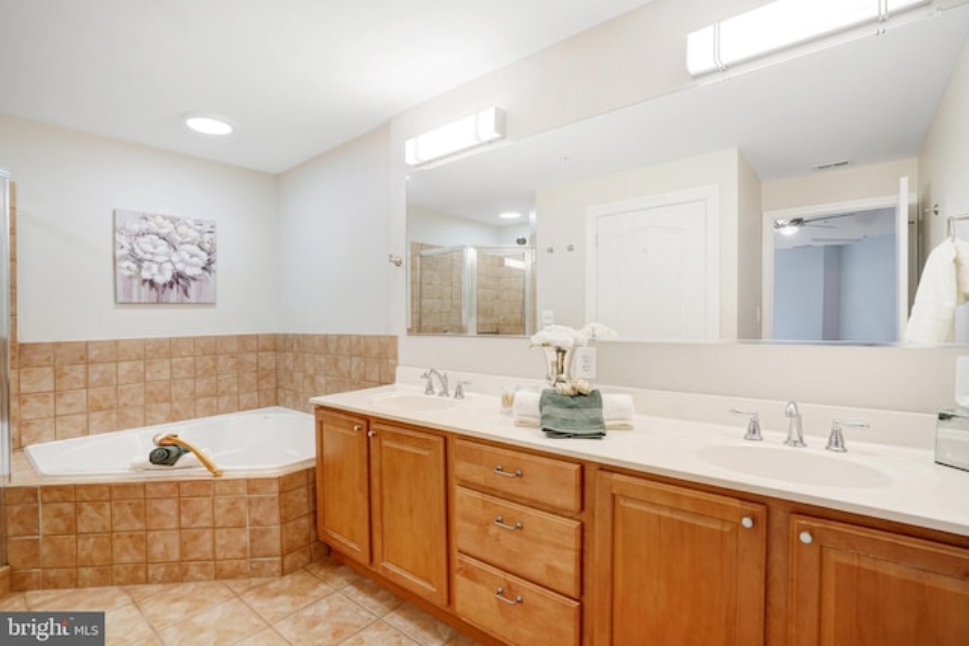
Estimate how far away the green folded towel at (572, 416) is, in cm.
149.0
